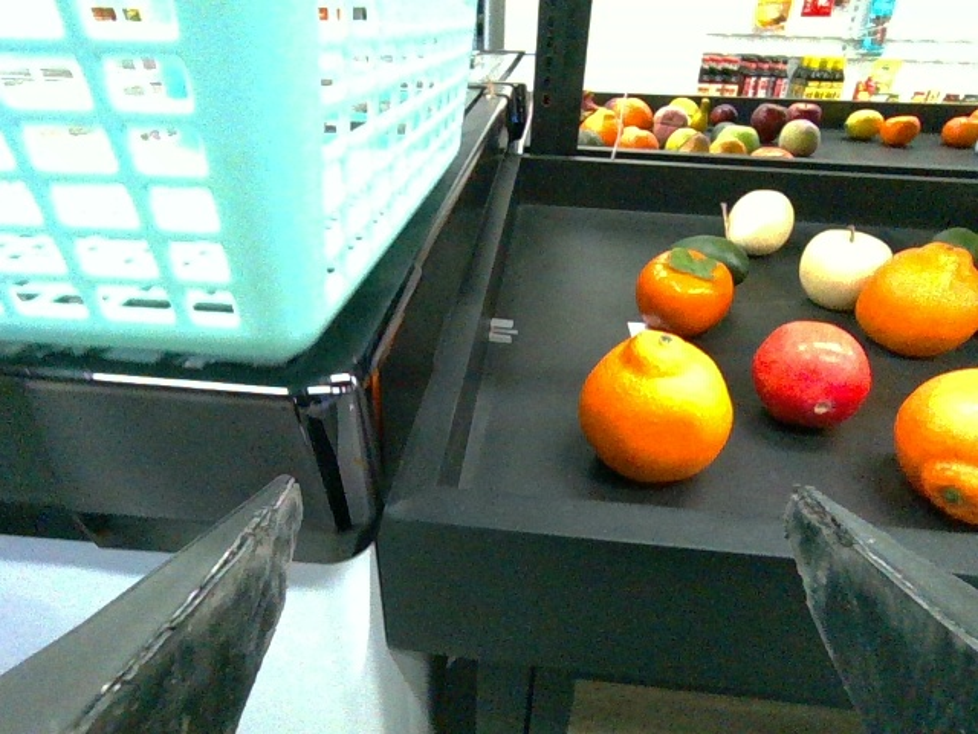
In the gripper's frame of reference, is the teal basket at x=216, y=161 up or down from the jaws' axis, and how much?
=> 1.6 in up
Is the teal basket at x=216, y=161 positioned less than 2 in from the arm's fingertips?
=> no
